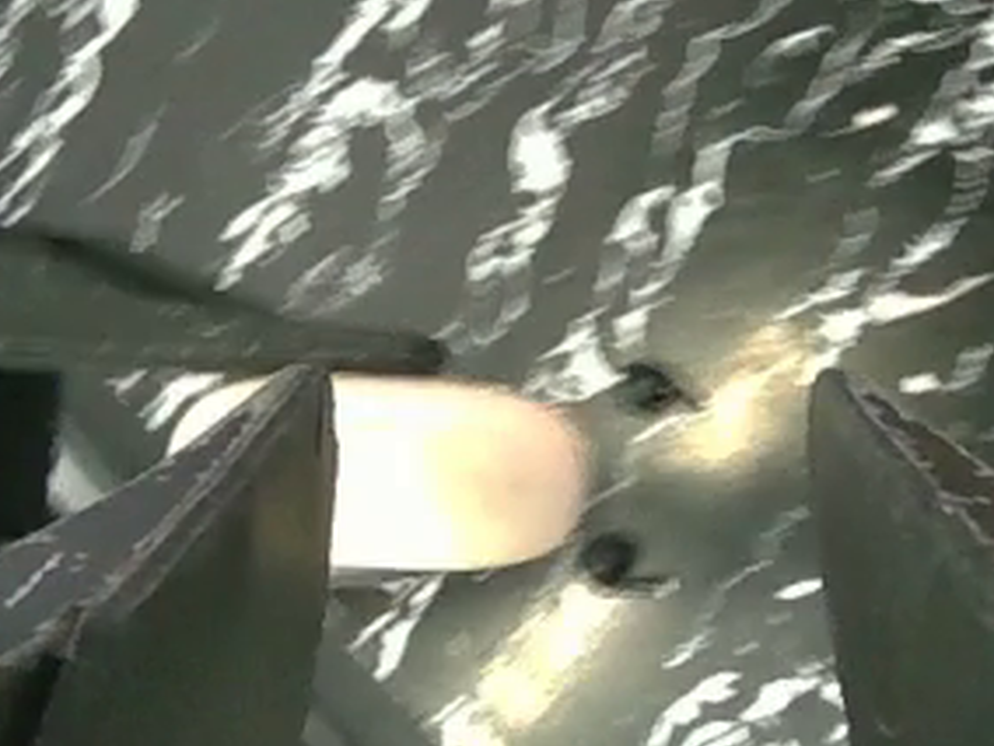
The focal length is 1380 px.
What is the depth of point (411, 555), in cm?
17.0
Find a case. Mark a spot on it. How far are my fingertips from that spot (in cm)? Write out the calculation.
Where the fingertips would meet: at (560, 400), depth: about 14.9 cm
Case: at (442, 471), depth: about 16.7 cm
Forward = object depth - fingertip depth = 16.7 - 14.9 = 1.8 cm
Right of the fingertips: about -1.5 cm
Down from the fingertips: about 1.1 cm
Distance = sqrt(forward^2 + right^2 + down^2) = sqrt(1.8^2 + (-1.5)^2 + 1.1^2) = 2.6 cm
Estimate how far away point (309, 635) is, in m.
0.13
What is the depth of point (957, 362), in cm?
43.3
